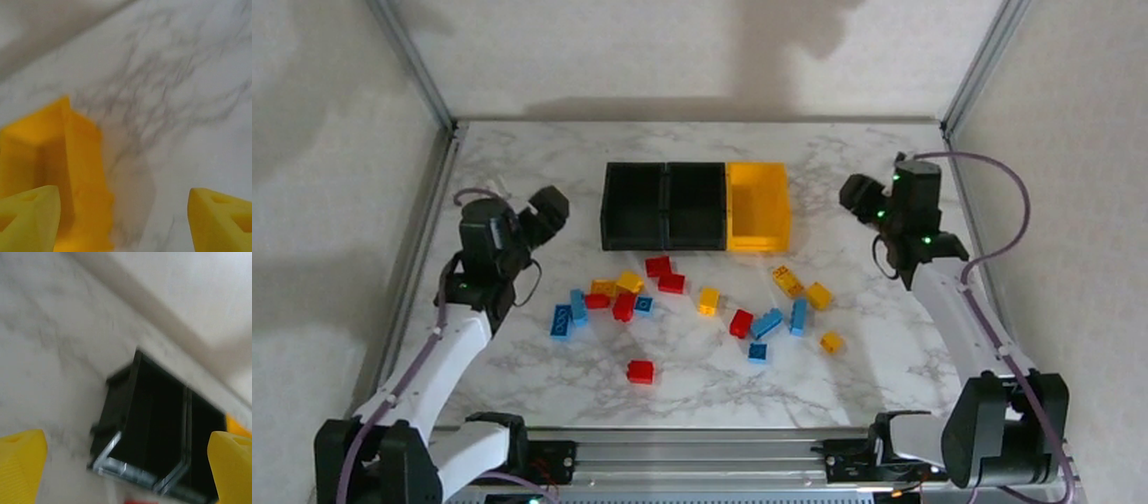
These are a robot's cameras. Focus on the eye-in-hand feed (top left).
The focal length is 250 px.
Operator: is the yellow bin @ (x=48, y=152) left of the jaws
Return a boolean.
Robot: True
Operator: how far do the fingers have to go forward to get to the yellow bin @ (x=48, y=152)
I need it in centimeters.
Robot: 24.6 cm
